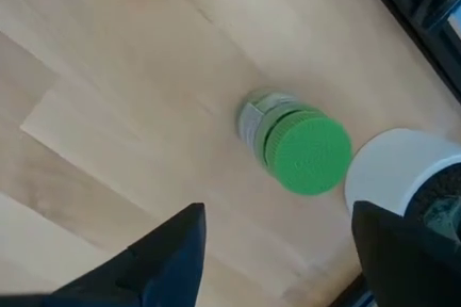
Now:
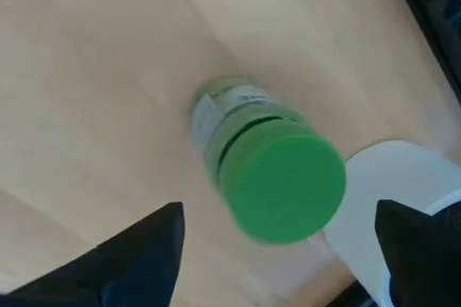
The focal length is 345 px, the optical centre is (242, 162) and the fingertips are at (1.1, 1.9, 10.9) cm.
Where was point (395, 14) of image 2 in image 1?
[387, 29]
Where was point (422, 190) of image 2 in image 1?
[417, 160]
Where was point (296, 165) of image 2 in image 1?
[315, 140]
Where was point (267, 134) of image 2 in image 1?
[295, 121]
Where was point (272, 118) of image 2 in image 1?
[297, 112]
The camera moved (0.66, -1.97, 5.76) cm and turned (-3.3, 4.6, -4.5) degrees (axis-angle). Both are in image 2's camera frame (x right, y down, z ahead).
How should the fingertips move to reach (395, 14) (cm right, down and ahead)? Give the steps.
Match in image 1: (387, 29)
Lens distortion: small
Corrected for the turn = (387, 29) rotated by (3.3, -4.6, 4.5) degrees = (369, 21)
Shift in x = 369 - 395 = -26 px
Pixels from centre = 369 - 242 = 127 px
Depth = (focal length * move right - pixels from centre * move ahead) / shift = (345 * 0.66 - 127 * 5.76) / (-26) = (227.7 - 731.52) / (-26) = -503.82 / (-26) = 19.4 cm
Right of the camera = (x - centre x) * depth / focal length = (395 - 242) * 19.4 / 345 = 8.6 cm
Down from the camera = (y - centre y) * depth / focal length = (14 - 162) * 19.4 / 345 = -8.3 cm
Offset = (right, down, depth) - fingertips = (8.6, -8.3, 19.4) - (1.1, 1.9, 10.9) = (7.5, -10.2, 8.5) cm
Would the fingertips close on that exact spot? no
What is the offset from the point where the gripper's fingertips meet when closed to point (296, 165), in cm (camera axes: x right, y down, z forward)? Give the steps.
Match in image 1: (315, 140)
Lens distortion: small
Corrected for the turn = (315, 140) rotated by (3.3, -4.6, 4.5) degrees = (289, 125)
Shift in y = 125 - 165 = -40 px
Pixels from centre = 125 - 162 = -37 px
Depth = (focal length * move down - pixels from centre * move ahead) / shift = (345 * (-1.97) - (-37) * 5.76) / (-40) = (-679.65 - (-213.12)) / (-40) = -466.53 / (-40) = 11.7 cm
Right of the camera = (x - centre x) * depth / focal length = (296 - 242) * 11.7 / 345 = 1.8 cm
Down from the camera = (y - centre y) * depth / focal length = (165 - 162) * 11.7 / 345 = 0.1 cm
Offset = (right, down, depth) - fingertips = (1.8, 0.1, 11.7) - (1.1, 1.9, 10.9) = (0.7, -1.8, 0.8) cm
Would the fingertips close on that exact spot? maybe
